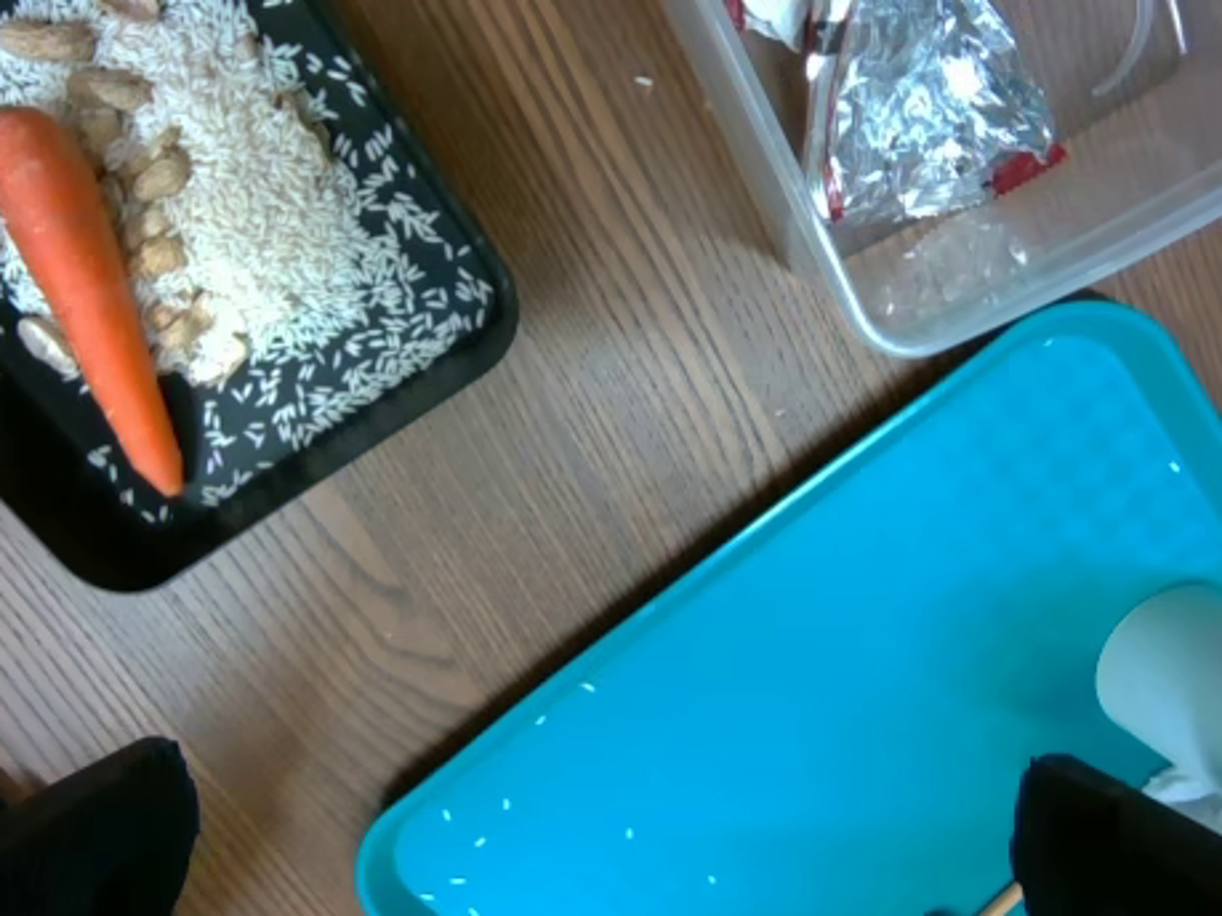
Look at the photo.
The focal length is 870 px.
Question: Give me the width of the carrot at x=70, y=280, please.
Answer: I'd say 2.6 cm.

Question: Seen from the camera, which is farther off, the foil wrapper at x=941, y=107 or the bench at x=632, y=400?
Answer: The bench, it's more distant.

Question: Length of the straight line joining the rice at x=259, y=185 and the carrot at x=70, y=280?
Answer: My estimate is 6.8 cm.

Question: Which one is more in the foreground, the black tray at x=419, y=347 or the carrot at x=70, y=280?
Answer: The carrot is closest.

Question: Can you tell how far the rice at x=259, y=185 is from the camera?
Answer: About 29.5 cm.

